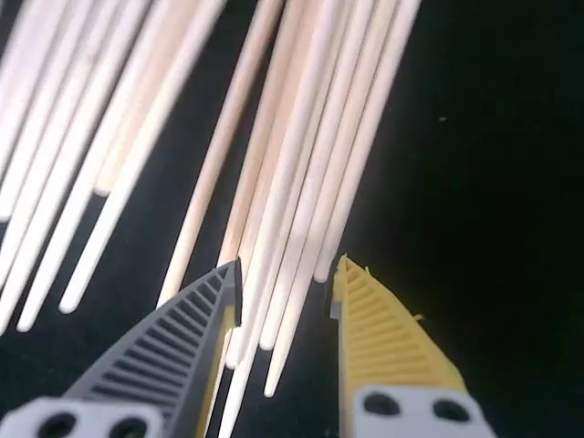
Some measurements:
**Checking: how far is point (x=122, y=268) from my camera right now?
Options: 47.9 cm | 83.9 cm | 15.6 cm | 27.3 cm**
15.6 cm

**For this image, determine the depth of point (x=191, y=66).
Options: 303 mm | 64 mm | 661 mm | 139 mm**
139 mm

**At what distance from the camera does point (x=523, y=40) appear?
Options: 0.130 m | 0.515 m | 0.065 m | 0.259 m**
0.130 m

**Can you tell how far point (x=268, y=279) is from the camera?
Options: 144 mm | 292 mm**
144 mm

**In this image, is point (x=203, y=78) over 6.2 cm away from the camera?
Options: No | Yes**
Yes

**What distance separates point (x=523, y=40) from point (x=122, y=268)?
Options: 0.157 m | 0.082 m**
0.157 m

